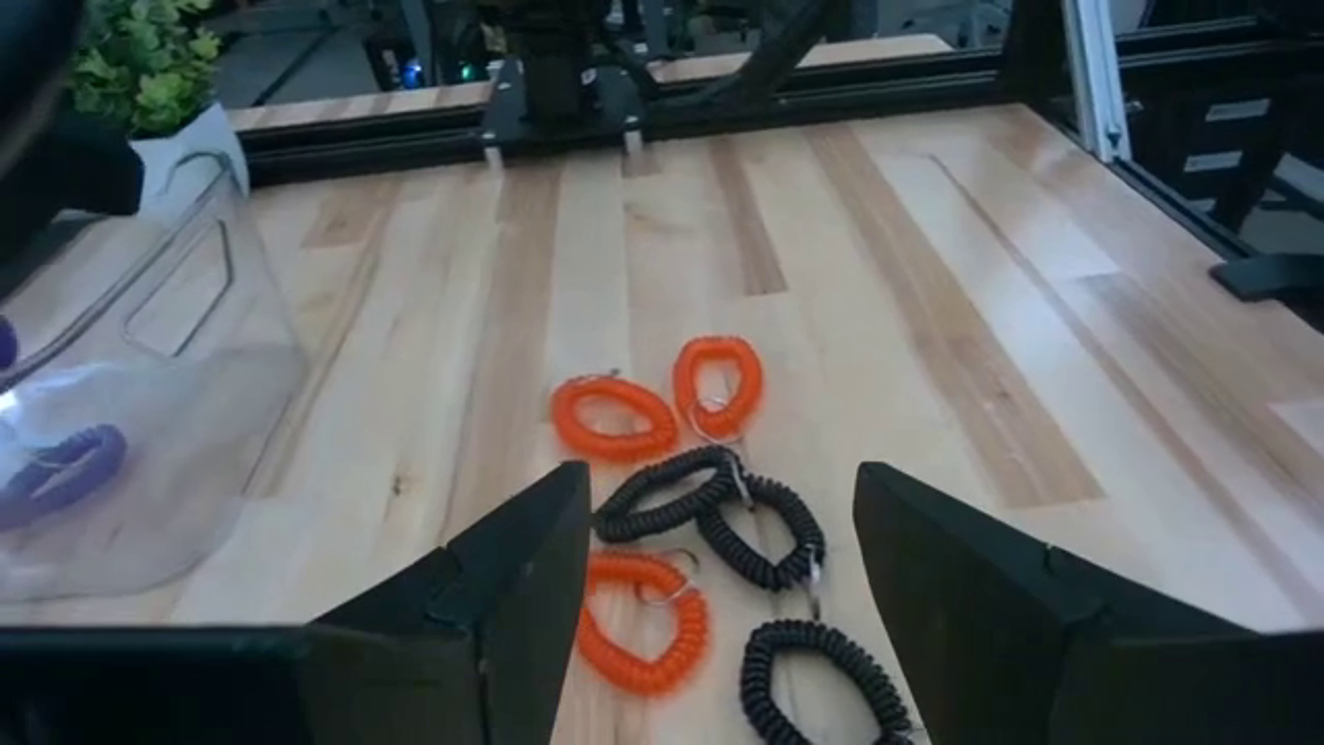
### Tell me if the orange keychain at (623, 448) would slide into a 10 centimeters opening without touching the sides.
Yes

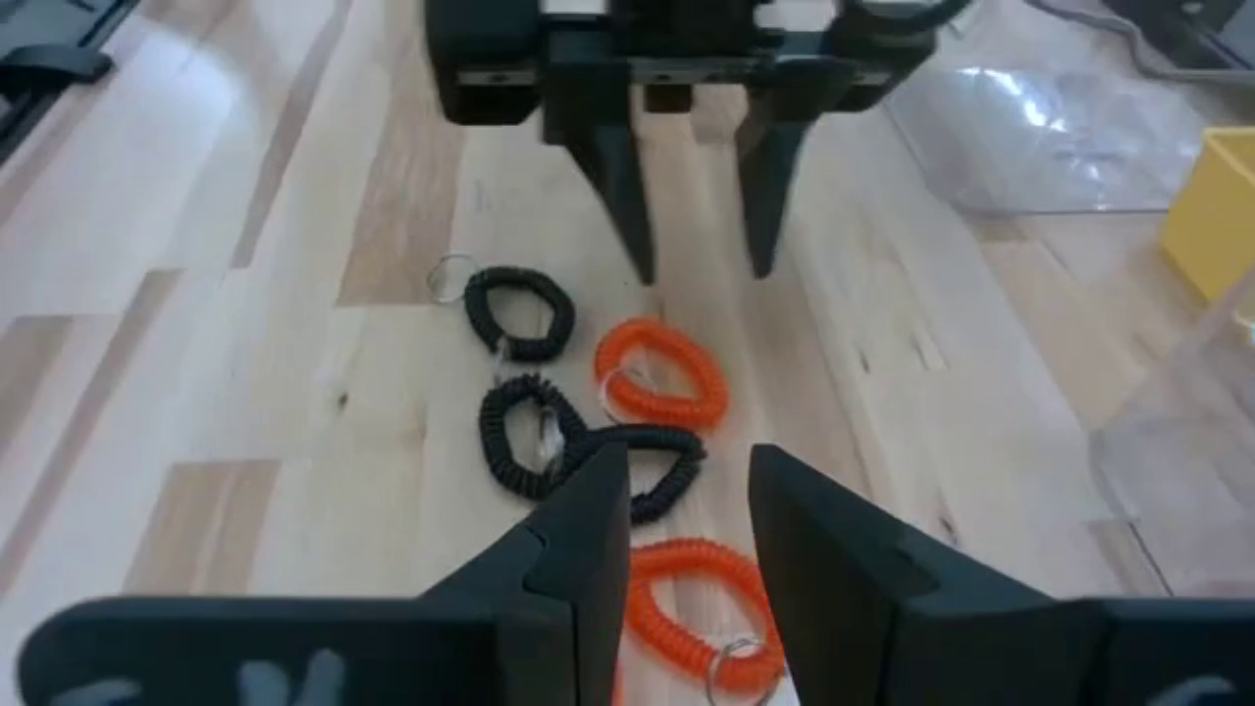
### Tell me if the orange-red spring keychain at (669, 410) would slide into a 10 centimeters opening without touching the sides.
Yes

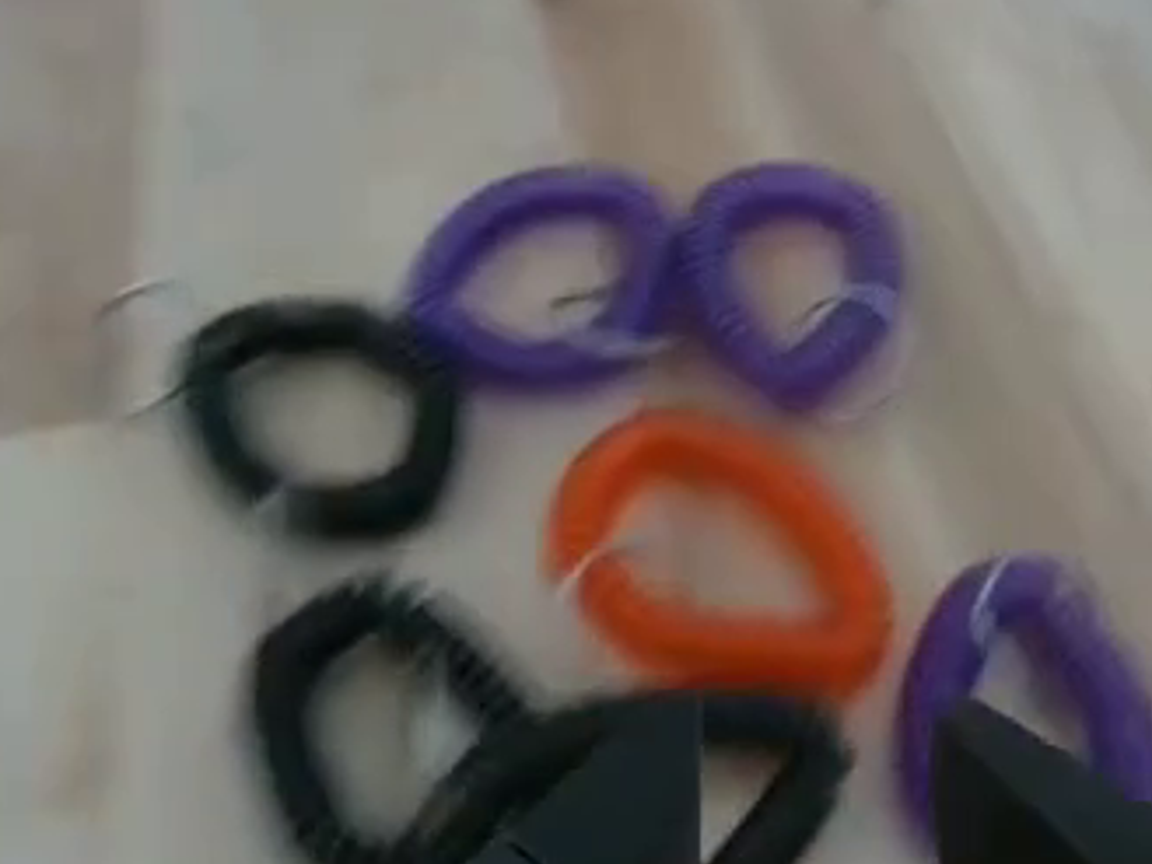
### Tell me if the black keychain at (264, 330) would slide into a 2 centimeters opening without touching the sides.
No

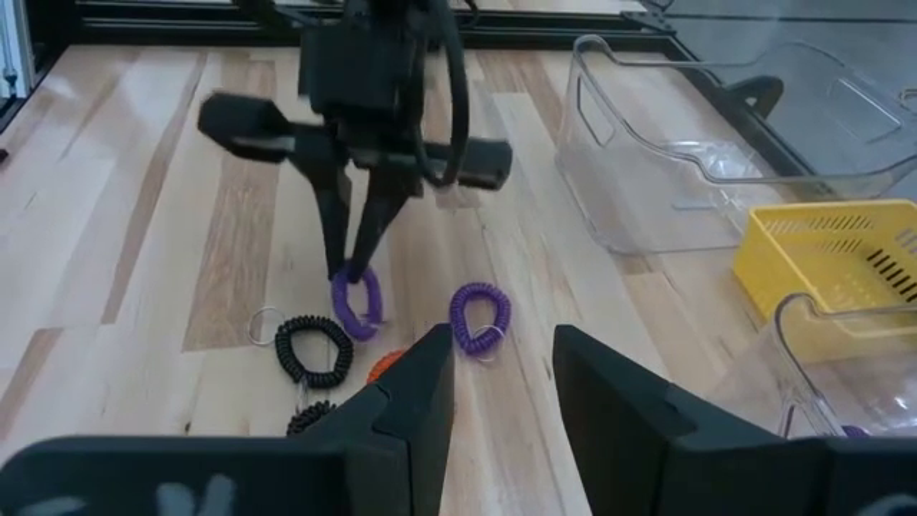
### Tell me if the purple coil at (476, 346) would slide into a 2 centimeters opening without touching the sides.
No

